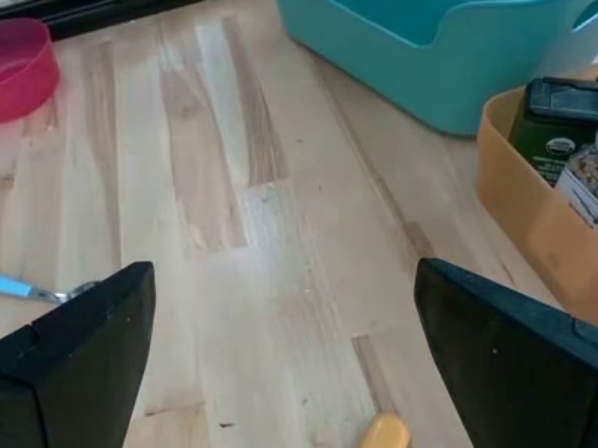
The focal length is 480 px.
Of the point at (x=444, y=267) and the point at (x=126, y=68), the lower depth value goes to the point at (x=444, y=267).
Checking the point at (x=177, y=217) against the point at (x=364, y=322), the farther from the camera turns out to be the point at (x=177, y=217).
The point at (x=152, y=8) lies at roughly 19.9 inches from the camera.
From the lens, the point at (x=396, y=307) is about 11.4 inches away.
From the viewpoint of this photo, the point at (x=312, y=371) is 10.7 inches away.
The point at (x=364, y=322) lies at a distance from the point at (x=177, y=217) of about 5.9 inches.
